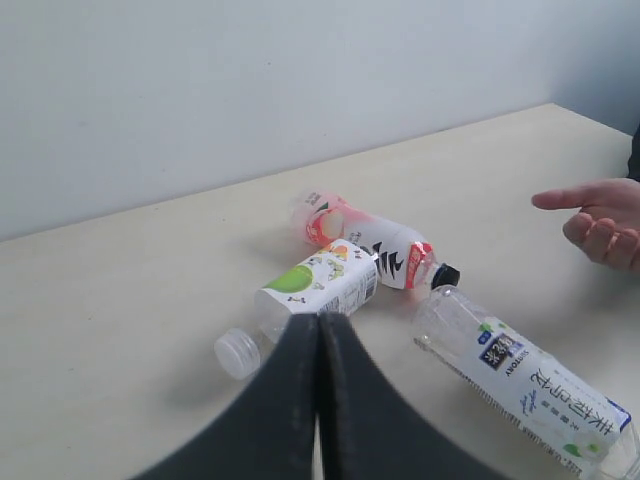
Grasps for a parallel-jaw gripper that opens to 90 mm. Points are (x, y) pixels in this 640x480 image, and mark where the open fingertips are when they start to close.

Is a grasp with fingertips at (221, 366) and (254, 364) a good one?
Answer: No

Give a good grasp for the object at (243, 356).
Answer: [[196, 368], [279, 358]]

